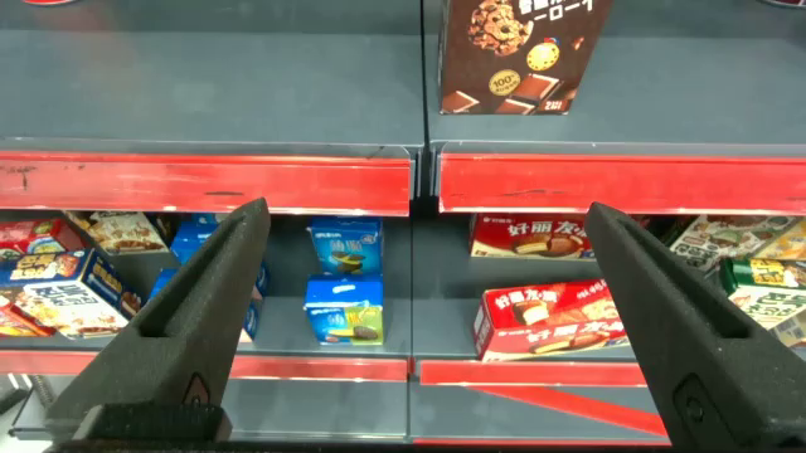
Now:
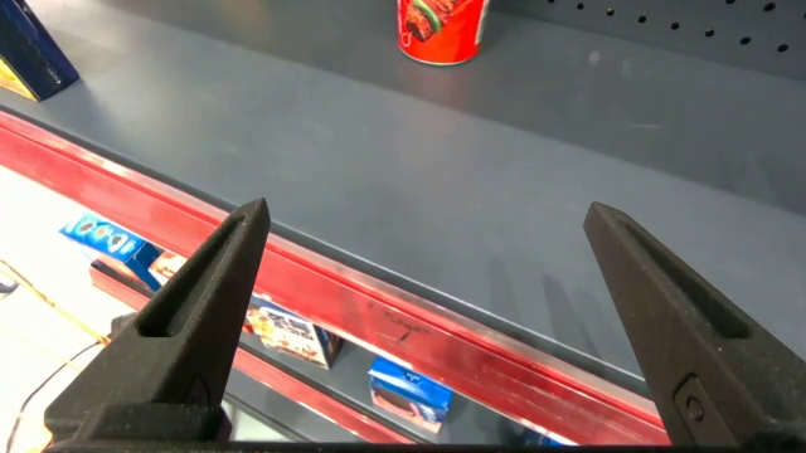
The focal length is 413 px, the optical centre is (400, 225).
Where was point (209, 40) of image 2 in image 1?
out of view
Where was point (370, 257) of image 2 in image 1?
out of view
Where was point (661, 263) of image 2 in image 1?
on the gripper
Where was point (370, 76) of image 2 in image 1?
out of view
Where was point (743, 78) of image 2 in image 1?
out of view
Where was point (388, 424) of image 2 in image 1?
hidden
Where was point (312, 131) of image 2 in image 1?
out of view
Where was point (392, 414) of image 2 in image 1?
hidden
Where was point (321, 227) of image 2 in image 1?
out of view
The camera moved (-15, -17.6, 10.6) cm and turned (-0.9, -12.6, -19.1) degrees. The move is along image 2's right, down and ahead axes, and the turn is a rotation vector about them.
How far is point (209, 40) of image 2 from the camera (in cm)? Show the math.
In image 1: out of view, so can't triangulate
Depth ~ 29.8 cm
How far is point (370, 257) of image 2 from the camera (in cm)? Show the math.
In image 1: out of view, so can't triangulate
Depth ~ 19.7 cm
